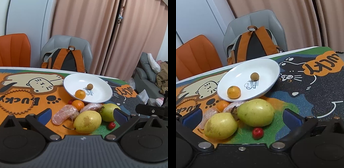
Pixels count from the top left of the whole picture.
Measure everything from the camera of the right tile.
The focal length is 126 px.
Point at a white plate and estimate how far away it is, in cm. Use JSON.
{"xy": [270, 67], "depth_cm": 39.4}
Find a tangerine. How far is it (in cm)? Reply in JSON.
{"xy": [233, 92], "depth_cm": 35.5}
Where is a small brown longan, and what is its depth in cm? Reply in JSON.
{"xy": [254, 76], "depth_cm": 39.7}
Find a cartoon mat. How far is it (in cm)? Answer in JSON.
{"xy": [322, 89], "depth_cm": 26.8}
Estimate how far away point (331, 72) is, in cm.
29.4
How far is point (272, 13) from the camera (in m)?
0.742
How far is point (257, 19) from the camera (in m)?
0.815
